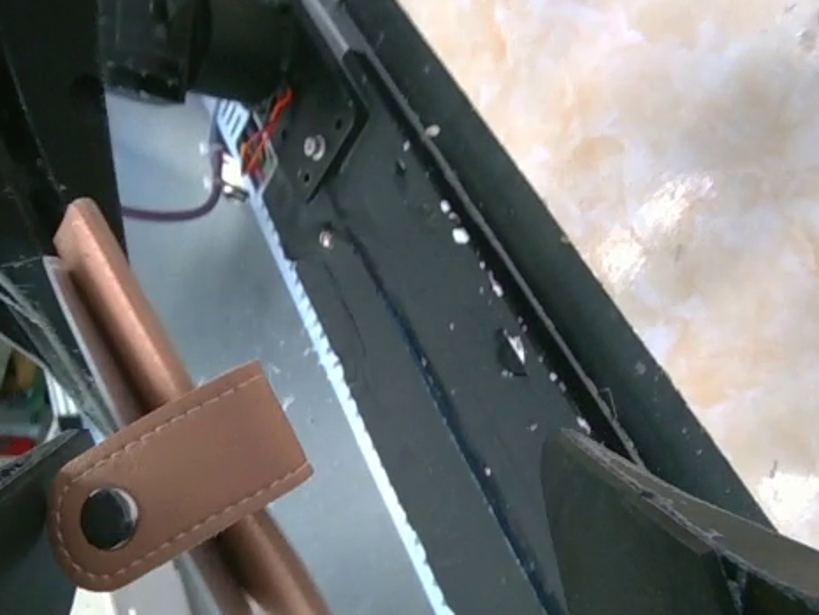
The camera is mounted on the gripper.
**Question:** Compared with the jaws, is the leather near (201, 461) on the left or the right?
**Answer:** It's left for the leather near (201, 461).

